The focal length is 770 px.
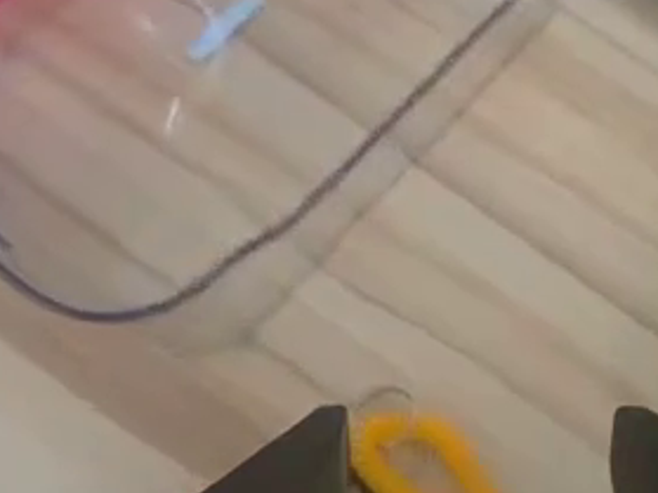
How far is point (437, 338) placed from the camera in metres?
0.280

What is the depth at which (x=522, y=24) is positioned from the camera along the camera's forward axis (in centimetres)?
32.1

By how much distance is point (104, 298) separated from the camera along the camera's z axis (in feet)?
0.940

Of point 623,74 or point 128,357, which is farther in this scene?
point 623,74

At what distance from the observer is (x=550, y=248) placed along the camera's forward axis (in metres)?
0.290

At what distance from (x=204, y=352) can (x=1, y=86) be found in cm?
13.2

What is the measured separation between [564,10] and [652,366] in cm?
15.5

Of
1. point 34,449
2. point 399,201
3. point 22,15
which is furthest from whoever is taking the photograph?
point 22,15

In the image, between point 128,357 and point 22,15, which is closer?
point 128,357

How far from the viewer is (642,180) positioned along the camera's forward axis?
29.8 centimetres

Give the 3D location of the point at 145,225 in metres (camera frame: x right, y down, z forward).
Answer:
(-0.067, -0.007, 0.295)

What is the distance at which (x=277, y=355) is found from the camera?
0.915 feet

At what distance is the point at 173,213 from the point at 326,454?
220 mm

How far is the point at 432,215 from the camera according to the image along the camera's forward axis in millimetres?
295

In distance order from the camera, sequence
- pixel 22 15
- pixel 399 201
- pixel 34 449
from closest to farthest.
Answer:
pixel 34 449
pixel 399 201
pixel 22 15

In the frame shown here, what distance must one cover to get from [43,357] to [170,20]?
0.141 m

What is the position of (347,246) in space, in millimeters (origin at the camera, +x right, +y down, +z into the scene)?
(8, 0, 291)

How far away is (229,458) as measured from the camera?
268mm

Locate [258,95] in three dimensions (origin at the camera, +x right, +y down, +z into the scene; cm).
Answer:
(-2.7, -5.9, 31.2)

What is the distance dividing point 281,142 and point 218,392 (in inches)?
3.91

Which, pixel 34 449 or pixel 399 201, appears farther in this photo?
pixel 399 201

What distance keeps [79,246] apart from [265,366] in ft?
0.270

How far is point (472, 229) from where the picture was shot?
0.293 m
